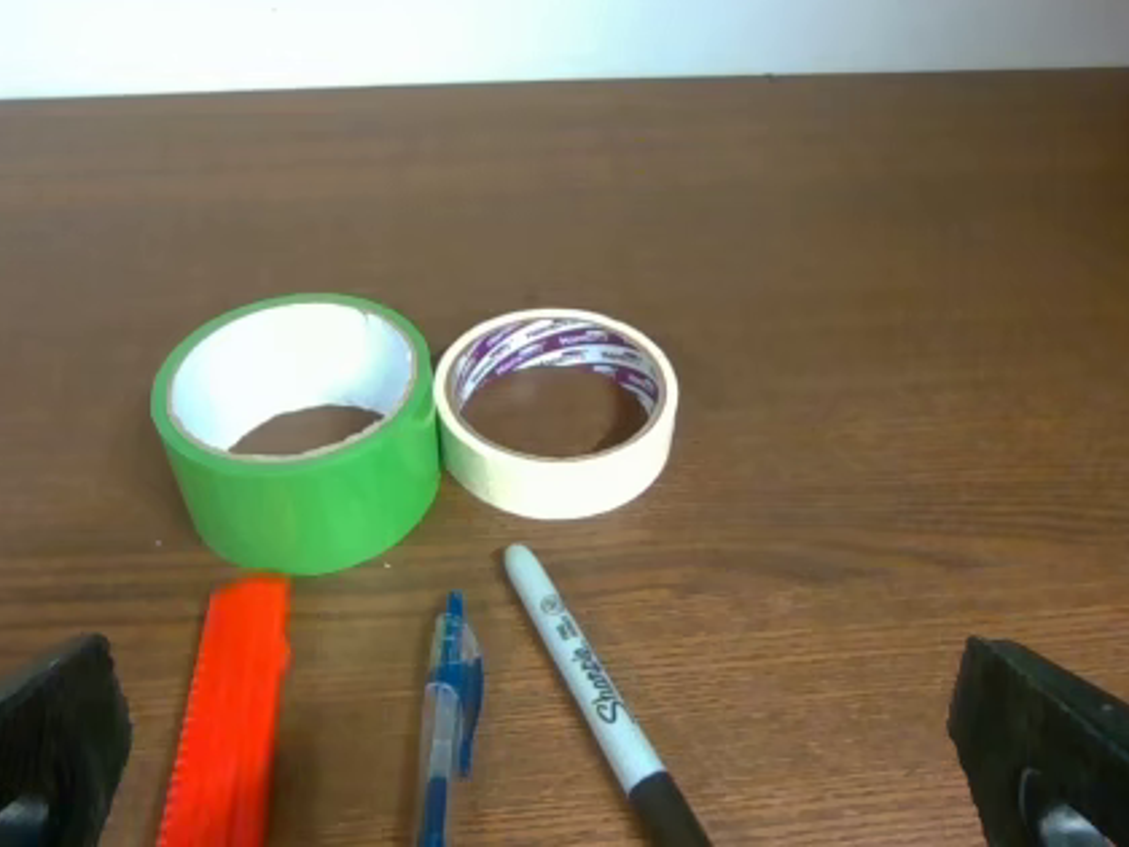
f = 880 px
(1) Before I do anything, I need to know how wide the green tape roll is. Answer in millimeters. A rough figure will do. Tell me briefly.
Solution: About 83 mm across.
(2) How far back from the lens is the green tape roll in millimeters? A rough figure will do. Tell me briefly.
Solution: Estimated at 263 mm.
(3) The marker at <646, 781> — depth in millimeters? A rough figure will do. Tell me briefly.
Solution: Its depth is about 225 mm.
